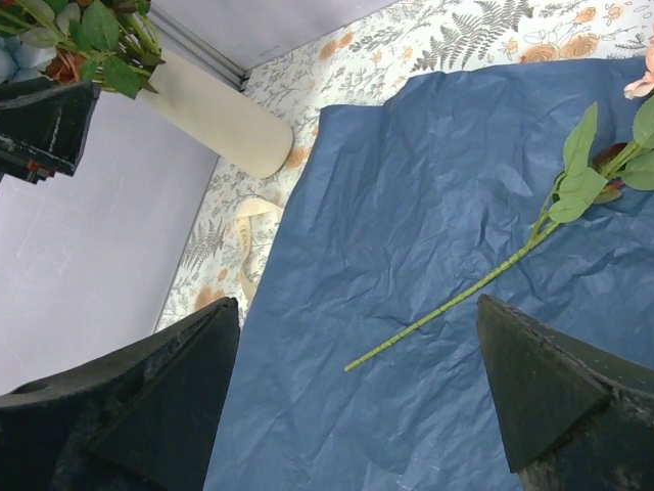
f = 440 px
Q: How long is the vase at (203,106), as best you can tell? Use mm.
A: roughly 204 millimetres
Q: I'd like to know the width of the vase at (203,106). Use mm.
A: roughly 86 millimetres
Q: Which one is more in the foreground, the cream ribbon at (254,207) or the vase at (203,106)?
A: the vase
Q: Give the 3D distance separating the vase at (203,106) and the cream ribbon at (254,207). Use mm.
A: roughly 163 millimetres
